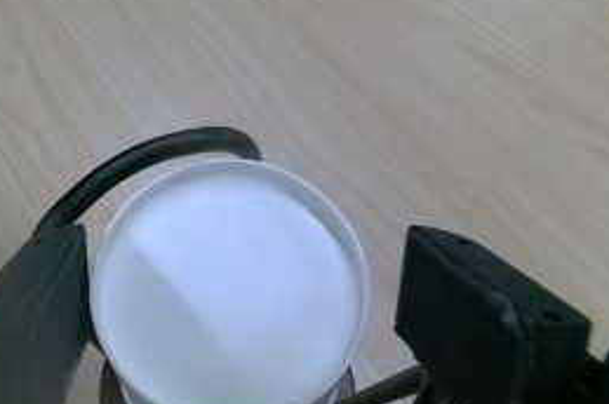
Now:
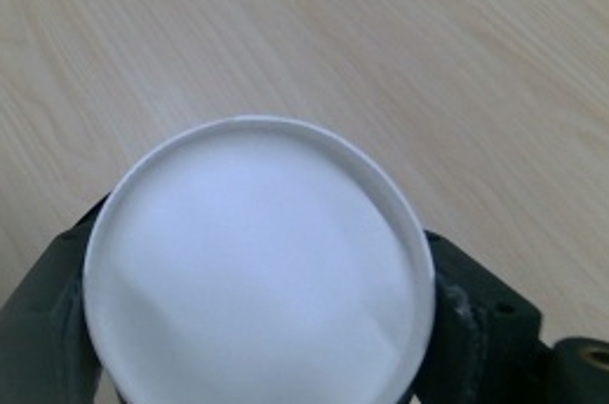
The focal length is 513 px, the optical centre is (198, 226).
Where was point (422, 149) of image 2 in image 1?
[427, 165]
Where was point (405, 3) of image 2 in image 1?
[400, 26]
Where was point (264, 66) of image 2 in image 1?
[260, 87]
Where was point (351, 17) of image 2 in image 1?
[346, 40]
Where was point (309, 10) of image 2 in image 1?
[303, 34]
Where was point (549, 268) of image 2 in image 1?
[573, 286]
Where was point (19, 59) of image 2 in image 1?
[9, 83]
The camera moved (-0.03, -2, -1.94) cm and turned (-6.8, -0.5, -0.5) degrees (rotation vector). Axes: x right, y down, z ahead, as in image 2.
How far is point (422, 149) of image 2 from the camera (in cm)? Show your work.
Same point in image 1: (427, 165)
Lens distortion: small
Without the rotation = (427, 165) rotated by (6.8, 0.5, 0.5) degrees = (438, 104)
Parallax in y = 104 - 149 = -45 px
Pixels from centre = 104 - 226 = -122 px
Depth = (focal length × move down - pixels from centre × move ahead) / parallax = (513 × (-2) - (-122) × (-1.94)) / (-45) = (-1026 - 236.68) / (-45) = -1262.68 / (-45) = 28.1 cm
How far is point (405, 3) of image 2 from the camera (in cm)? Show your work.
Same point in image 1: (400, 26)
Lens distortion: small
Without the rotation = (400, 26) rotated by (6.8, 0.5, 0.5) degrees = (419, -47)
Parallax in y = -47 - 3 = -50 px
Pixels from centre = -47 - 226 = -273 px
Depth = (focal length × move down - pixels from centre × move ahead) / parallax = (513 × (-2) - (-273) × (-1.94)) / (-50) = (-1026 - 529.62) / (-50) = -1555.62 / (-50) = 31.1 cm
